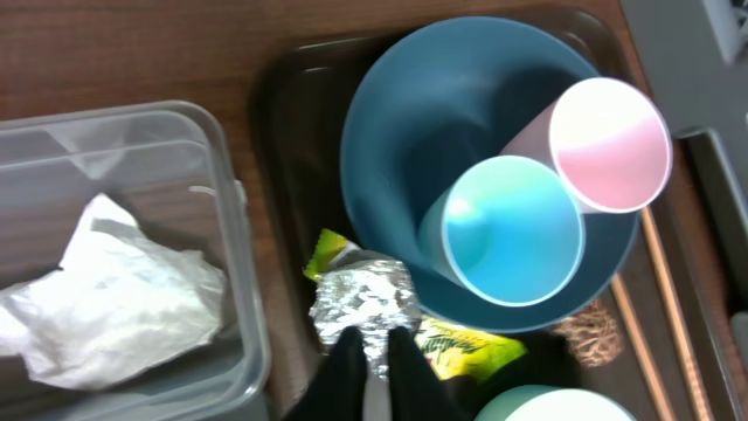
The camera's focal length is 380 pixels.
If each half of the frame held a separate inventory, which half's inventory, left or right, would be missing the light blue cup at column 503, row 223? Answer: left
If I exchange the positions of the yellow wrapper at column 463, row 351 and the pinkish-white cup at column 598, row 138, which way does the yellow wrapper travel in this photo, left or right? Answer: right
Trimming the image from the bottom edge upward, which of the yellow wrapper or the pinkish-white cup at column 598, row 138 stays visible longer? Answer: the pinkish-white cup
Should an alarm that triggers when the light blue cup at column 503, row 223 is right of the gripper in the camera view stay silent? Answer: no
With pixel rows counted downward from the top edge, which has the larger row number, the pinkish-white cup at column 598, row 138 or the light blue cup at column 503, row 223? Answer: the light blue cup
Sliding the yellow wrapper straight sideways in the image until it meets the pinkish-white cup at column 598, row 138, which direction would it travel: left or right? Answer: right
